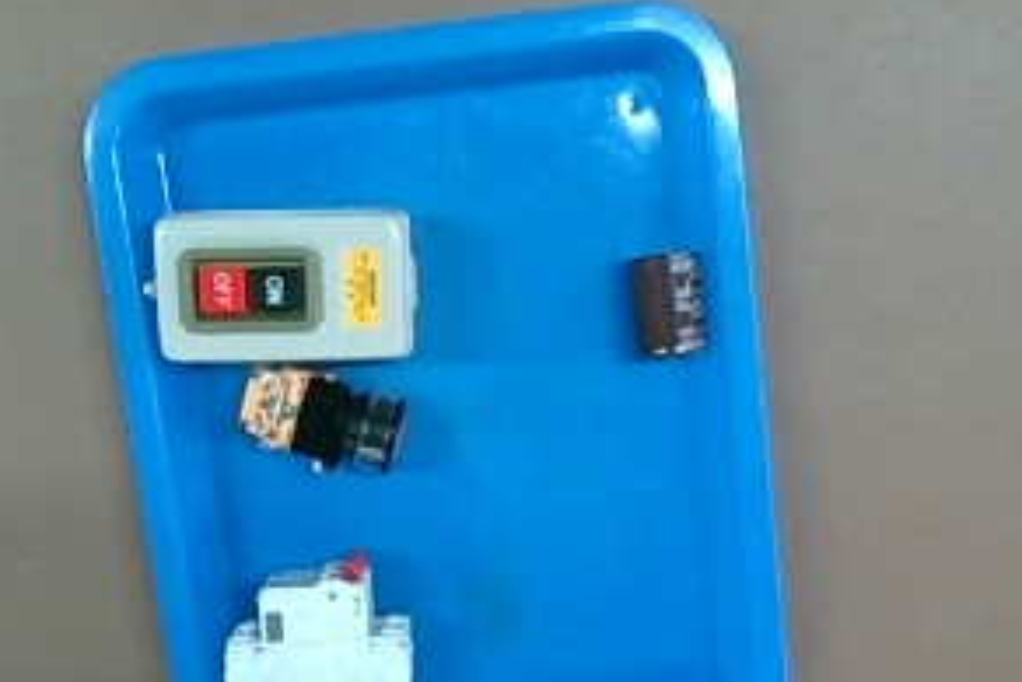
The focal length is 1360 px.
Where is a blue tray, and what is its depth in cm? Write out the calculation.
Position in the image: (568, 526)
Endpoints: (134, 457), (760, 382)
Apparent size = √((760 - 134)² + (457 - 382)²) = 630 px
Actual size ≈ 26.3 cm
Distance = focal length · actual size / apparent size = 1360 · 26.3 / 630 = 56.8 cm
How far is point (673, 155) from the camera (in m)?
0.574
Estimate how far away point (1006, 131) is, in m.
0.577
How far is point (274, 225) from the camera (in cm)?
52.8
